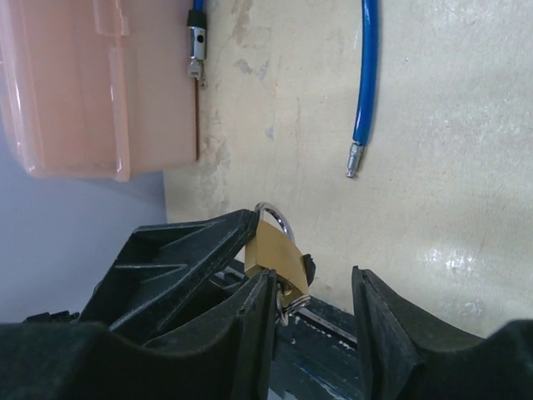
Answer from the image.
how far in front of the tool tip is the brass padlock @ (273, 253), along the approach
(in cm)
around 1.3 centimetres

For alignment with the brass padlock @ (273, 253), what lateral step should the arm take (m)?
left: 0.019 metres

